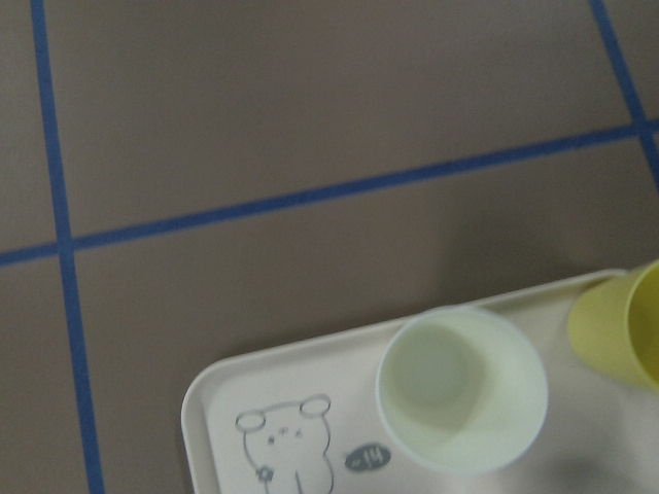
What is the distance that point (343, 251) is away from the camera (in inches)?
12.50

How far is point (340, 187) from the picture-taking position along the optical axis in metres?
0.325

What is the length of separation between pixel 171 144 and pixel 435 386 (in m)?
0.240

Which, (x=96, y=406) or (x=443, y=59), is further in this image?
(x=443, y=59)

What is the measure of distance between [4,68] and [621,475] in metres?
0.498

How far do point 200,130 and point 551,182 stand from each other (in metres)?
0.242

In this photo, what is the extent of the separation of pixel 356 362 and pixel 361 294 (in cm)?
4.3

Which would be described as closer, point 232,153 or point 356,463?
point 356,463

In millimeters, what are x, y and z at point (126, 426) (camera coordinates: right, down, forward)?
(-130, 113, 304)

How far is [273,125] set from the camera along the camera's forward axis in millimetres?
334

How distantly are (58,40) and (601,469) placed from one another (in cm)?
46.9

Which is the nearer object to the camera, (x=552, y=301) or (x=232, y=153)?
(x=552, y=301)

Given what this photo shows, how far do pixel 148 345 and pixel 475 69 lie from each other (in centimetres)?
29.1

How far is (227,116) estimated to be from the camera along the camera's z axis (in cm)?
33.7

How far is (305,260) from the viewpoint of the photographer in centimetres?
31.7

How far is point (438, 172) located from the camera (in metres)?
0.324

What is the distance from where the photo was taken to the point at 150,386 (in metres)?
0.308

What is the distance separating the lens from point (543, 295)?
30.2 cm

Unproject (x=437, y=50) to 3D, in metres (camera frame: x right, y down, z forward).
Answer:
(0.076, -0.141, 0.339)

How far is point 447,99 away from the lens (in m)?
0.333

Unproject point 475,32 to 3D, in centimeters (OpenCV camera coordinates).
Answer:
(10.3, -15.5, 34.1)
